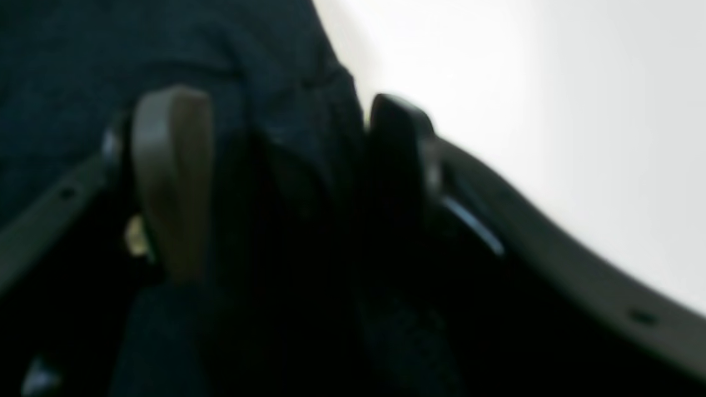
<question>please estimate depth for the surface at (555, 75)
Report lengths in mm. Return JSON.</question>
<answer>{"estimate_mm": 111}</answer>
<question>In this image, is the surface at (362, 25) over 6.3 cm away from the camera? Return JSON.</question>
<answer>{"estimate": true}</answer>
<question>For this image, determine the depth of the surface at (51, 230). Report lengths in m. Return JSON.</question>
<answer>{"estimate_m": 0.07}</answer>
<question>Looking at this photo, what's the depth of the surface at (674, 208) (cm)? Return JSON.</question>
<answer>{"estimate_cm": 11}</answer>
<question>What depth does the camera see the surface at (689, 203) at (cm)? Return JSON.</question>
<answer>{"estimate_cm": 11}</answer>
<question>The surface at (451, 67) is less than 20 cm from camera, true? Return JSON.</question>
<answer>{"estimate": true}</answer>
